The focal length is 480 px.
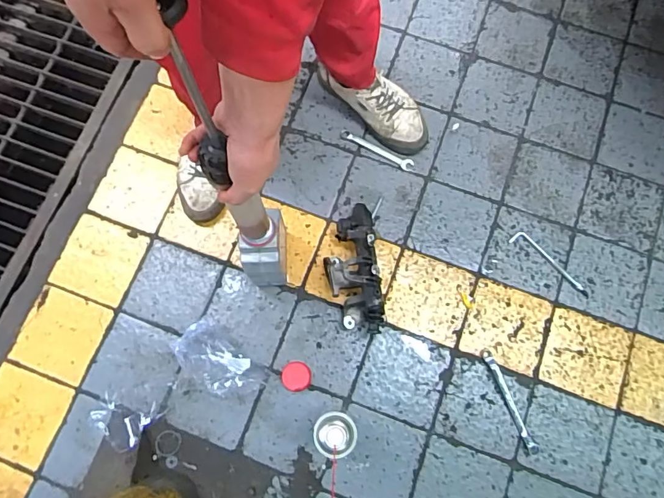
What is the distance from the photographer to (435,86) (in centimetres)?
103.1

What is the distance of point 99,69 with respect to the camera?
3.524ft

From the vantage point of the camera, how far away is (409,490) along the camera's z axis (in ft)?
2.706

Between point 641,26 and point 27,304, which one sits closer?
point 27,304

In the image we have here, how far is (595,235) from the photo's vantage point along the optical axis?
946 mm

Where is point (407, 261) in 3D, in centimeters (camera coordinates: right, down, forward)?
(14.7, 2.5, 93.1)

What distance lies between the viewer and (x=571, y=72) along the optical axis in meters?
1.047

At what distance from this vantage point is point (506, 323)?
0.900 m

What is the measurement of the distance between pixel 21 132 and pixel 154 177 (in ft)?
1.134

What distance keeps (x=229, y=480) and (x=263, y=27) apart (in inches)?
29.53

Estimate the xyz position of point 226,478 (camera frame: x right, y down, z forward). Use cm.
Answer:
(-18.3, 39.8, 83.1)

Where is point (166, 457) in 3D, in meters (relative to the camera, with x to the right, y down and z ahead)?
(-0.286, 0.362, 0.832)

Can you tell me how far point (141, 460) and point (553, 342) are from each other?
755 millimetres

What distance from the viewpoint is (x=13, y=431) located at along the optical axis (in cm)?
85.3

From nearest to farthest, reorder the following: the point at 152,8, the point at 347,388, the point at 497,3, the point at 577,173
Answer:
the point at 152,8 → the point at 347,388 → the point at 577,173 → the point at 497,3

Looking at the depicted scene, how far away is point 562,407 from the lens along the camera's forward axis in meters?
0.861

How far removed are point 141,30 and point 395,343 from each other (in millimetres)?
699

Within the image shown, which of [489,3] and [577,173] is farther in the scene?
[489,3]

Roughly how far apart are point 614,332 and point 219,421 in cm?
74.9

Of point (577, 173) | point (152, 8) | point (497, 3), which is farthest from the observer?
point (497, 3)

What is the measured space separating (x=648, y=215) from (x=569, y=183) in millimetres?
171

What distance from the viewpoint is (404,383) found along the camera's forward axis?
2.848 ft

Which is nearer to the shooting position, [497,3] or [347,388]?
[347,388]
